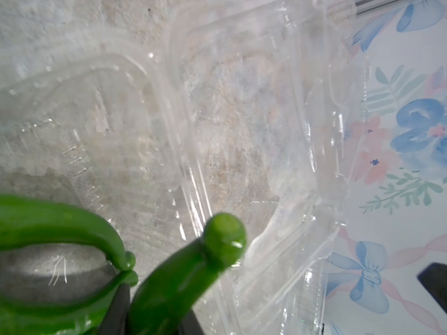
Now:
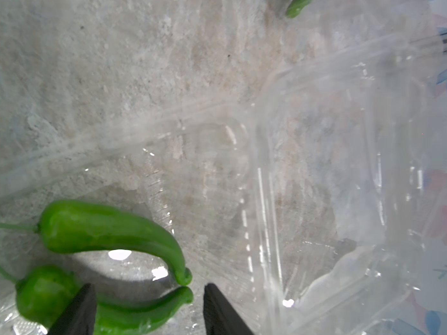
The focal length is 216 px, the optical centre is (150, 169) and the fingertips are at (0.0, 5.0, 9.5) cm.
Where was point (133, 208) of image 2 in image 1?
[53, 195]
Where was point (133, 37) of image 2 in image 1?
out of view
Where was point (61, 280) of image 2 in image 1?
out of view
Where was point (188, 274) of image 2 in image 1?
[130, 257]
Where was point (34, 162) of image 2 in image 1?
out of view
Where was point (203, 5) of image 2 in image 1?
out of view
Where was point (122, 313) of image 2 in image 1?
[51, 316]
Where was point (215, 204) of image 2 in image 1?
[156, 177]
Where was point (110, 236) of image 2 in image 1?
[8, 231]
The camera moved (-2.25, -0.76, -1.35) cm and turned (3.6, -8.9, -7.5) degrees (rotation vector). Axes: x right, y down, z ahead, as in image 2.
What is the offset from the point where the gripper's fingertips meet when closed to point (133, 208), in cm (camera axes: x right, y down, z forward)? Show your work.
In image 1: (53, 195)
Lens distortion: small
Without the rotation = (53, 195) rotated by (-3.6, 8.9, 7.5) degrees = (87, 197)
Parallax in x = 87 - 133 = -46 px
Pixels from centre = 87 - 150 = -63 px
Depth = (focal length * move right - pixels from centre * move ahead) / parallax = (216 * (-2.25) - (-63) * (-1.35)) / (-46) = (-486 - 85.05) / (-46) = -571.05 / (-46) = 12.4 cm
Right of the camera = (x - centre x) * depth / focal length = (133 - 150) * 12.4 / 216 = -1.0 cm
Down from the camera = (y - centre y) * depth / focal length = (208 - 169) * 12.4 / 216 = 2.2 cm
Offset = (right, down, depth) - fingertips = (-1.0, 2.2, 12.4) - (0.0, 5.0, 9.5) = (-1.0, -2.8, 2.9) cm
Between the fingers? no
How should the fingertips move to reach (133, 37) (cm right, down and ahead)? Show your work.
In image 1: out of view, so can't triangulate
Estimated depth ≈ 11.4 cm
Right of the camera ≈ -0.9 cm
Down from the camera ≈ -6.6 cm
Offset = (right, down, depth) - fingertips = (-0.9, -6.6, 11.4) - (0.0, 5.0, 9.5) = (-0.9, -11.6, 1.9) cm
Between the fingers? no
